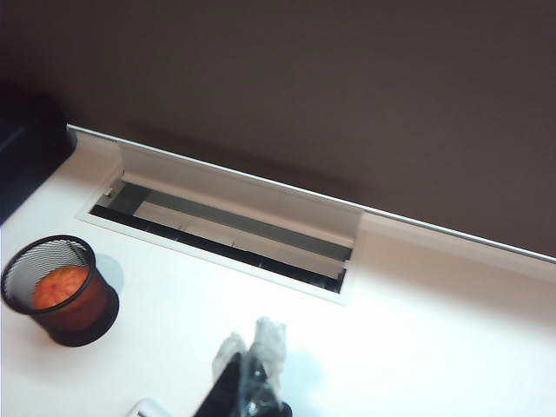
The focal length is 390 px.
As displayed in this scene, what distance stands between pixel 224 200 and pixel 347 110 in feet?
0.807

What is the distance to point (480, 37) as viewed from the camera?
13.17 inches

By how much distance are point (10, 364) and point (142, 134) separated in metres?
0.345

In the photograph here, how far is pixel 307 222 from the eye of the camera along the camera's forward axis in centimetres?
57.3

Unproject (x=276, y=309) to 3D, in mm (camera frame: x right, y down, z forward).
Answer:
(-8, 129, 496)

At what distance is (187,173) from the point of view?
1.951 ft

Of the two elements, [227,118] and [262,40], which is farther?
[227,118]

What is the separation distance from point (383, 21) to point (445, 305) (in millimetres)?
345

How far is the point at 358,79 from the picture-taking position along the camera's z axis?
0.406 m

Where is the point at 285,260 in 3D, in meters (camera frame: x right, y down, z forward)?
(0.003, 0.073, 0.540)

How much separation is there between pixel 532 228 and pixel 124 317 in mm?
515

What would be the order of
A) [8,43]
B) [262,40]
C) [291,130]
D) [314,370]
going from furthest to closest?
1. [8,43]
2. [291,130]
3. [314,370]
4. [262,40]

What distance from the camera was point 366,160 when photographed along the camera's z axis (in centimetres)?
49.3

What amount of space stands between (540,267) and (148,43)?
1.898ft

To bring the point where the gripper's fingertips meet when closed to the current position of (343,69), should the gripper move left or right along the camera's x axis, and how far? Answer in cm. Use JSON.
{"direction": "right", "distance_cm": 7.0}

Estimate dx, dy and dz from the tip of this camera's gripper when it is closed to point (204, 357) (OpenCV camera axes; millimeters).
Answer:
(-82, 137, 363)

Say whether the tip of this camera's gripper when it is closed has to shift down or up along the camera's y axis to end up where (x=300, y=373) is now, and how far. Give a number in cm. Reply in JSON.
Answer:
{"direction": "down", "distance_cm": 15.1}

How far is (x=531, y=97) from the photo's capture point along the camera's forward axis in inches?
14.20

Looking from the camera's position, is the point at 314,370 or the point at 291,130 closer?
the point at 314,370

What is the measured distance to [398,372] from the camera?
0.450 meters

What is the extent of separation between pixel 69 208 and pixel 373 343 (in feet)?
1.548

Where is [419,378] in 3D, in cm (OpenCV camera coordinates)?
(15.3, 19.2, 44.6)

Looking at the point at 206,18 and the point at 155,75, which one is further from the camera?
the point at 155,75

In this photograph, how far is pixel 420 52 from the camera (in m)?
0.362

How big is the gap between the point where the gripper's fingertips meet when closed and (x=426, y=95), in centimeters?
36.6

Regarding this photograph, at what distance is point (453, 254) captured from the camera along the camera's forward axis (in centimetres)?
54.8

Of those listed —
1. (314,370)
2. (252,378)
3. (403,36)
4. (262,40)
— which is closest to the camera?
(252,378)
